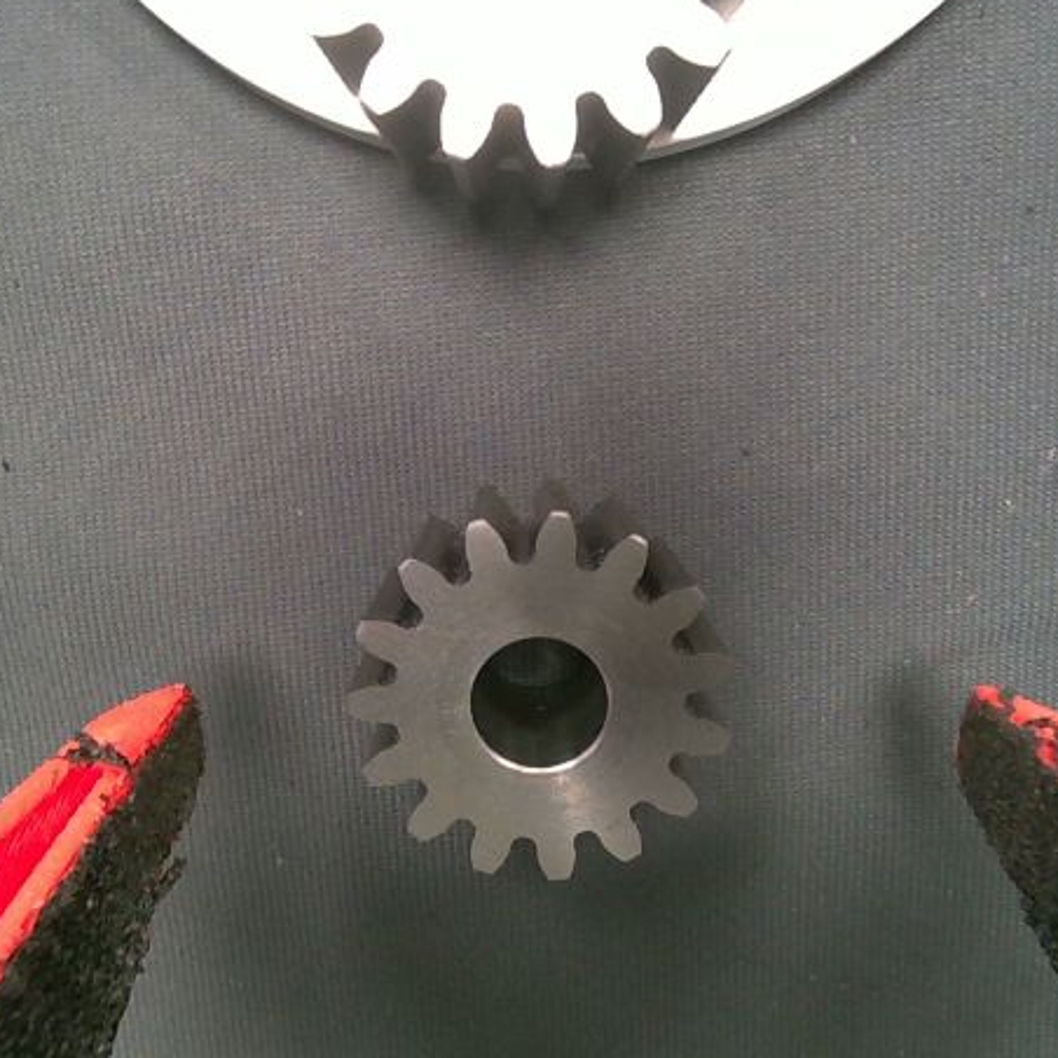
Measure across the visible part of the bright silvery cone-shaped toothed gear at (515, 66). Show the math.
Actual span ≈ 3.4 cm
Opposite edges: (338, 66), (717, 66)
Span in pixels = 717 − 338 = 379 px
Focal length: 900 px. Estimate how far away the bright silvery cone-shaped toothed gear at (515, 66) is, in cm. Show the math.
Depth = focal length × actual span ÷ span in pixels = 900 × 3.4 ÷ 379 = 8.1 cm
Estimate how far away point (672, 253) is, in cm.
11.3
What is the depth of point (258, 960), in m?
0.130
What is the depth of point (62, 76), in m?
0.110
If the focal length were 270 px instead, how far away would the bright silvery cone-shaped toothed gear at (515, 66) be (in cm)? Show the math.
Depth = focal length × actual span ÷ span in pixels = 270 × 3.4 ÷ 379 = 2.4 cm
